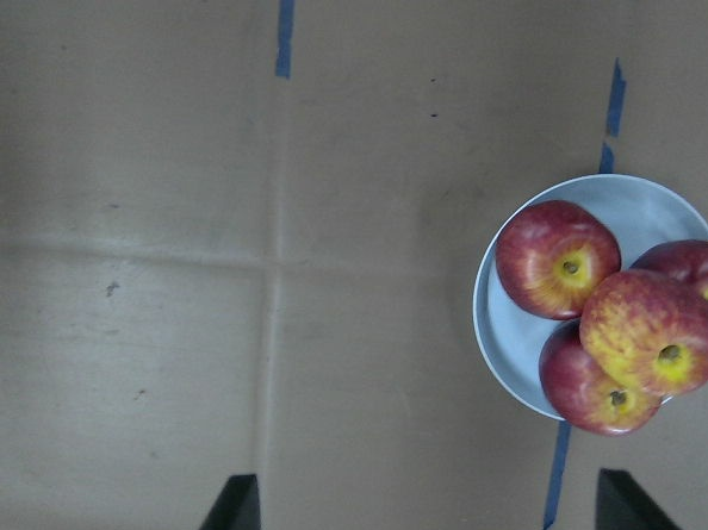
how much further does the gripper need to advance to be level with the dark apple at (604, 407)
=> Looks like 17.7 cm.
Is the plate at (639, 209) sitting left or right of the fingertips?
=> I'd say right.
on the wrist cam picture how far up or down is the plate from where the fingers aim
=> 9.1 cm up in the wrist view.
What's the left-right separation from the fingertips to the dark apple at (604, 407)?
=> It comes to 12.3 cm right.
